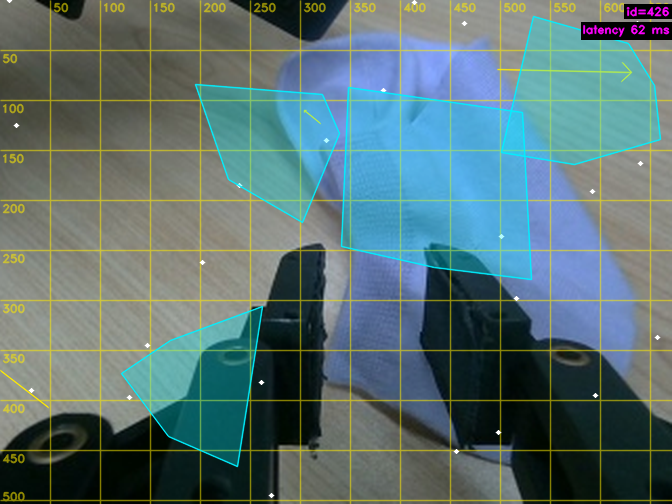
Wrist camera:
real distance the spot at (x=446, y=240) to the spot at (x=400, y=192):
1.9 cm
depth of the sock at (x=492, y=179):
13.2 cm
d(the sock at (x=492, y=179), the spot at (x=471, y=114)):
2.2 cm
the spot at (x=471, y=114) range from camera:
13.8 cm
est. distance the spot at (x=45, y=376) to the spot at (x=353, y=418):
8.6 cm
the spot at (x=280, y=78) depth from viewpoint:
15.3 cm
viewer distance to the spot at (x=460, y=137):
13.9 cm
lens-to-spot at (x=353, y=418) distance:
11.6 cm
